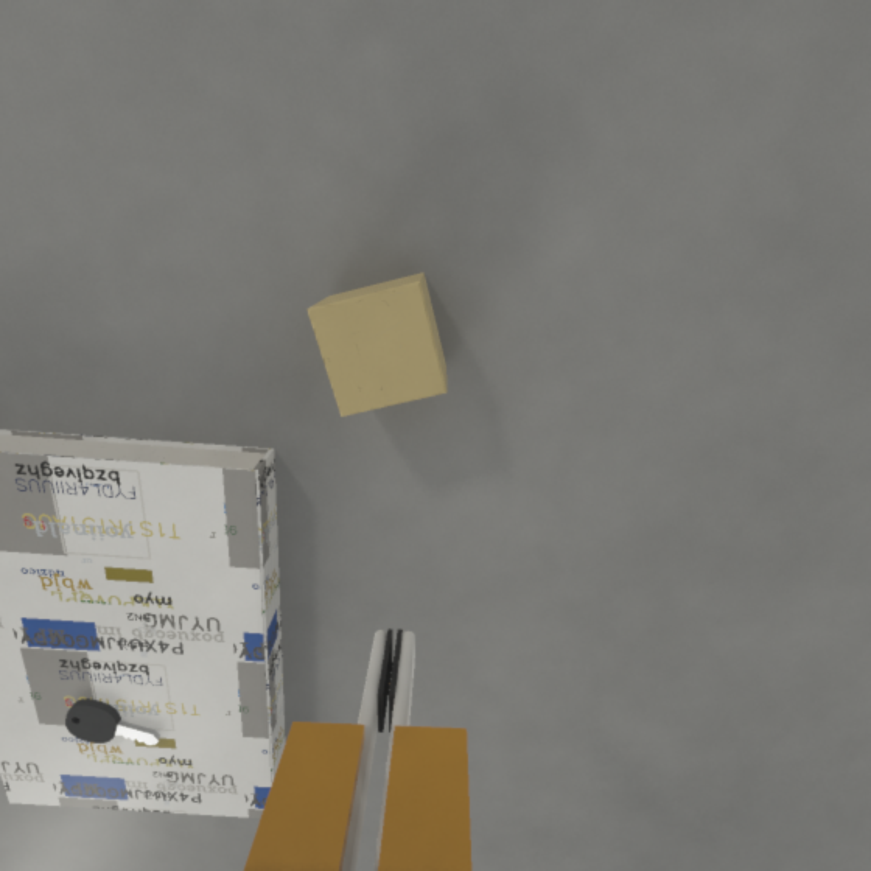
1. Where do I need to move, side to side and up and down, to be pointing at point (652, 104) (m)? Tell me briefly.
Just 0.080 metres to the right and 0.134 metres up.
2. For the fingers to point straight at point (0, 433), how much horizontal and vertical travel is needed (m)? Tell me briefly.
0.175 metres to the left and 0.016 metres up.
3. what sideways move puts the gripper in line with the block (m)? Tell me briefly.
About 0.010 metres to the left, I think.
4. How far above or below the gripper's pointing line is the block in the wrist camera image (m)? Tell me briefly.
A correction of 0.060 metres up.
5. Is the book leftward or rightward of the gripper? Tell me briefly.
From what I can see, left.
